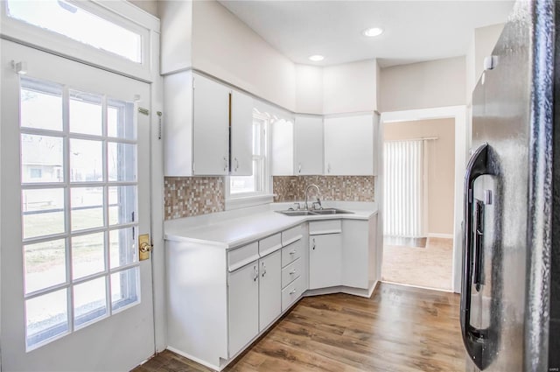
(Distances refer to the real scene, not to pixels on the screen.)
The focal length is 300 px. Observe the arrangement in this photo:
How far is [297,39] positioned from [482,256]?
2.75 meters

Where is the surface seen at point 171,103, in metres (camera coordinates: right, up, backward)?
(-0.79, 0.60, -2.19)

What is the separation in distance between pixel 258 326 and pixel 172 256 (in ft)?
2.79

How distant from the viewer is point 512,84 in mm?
572

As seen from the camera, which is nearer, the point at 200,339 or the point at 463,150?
the point at 200,339

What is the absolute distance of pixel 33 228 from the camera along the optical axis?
4.98 ft

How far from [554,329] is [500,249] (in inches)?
8.2

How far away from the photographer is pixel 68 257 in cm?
166

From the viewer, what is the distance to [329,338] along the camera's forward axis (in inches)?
95.0

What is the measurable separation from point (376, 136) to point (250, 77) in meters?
1.73

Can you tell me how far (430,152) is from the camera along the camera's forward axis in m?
6.14

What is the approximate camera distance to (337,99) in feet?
11.9

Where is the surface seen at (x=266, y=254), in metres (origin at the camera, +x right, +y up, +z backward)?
(-0.11, -0.54, -2.40)

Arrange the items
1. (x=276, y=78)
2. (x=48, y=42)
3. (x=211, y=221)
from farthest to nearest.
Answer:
1. (x=276, y=78)
2. (x=211, y=221)
3. (x=48, y=42)

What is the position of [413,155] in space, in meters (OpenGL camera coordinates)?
(2.74, 0.63, -6.18)

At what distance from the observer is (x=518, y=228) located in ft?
1.71

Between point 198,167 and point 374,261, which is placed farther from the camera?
point 374,261

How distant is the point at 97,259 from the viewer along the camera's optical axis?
1823 mm

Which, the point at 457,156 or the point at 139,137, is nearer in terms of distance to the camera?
the point at 139,137

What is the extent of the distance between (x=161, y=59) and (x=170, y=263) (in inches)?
58.8

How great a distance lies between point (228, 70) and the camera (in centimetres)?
246

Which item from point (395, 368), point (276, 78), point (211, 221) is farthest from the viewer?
point (276, 78)

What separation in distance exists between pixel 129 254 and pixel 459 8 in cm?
312
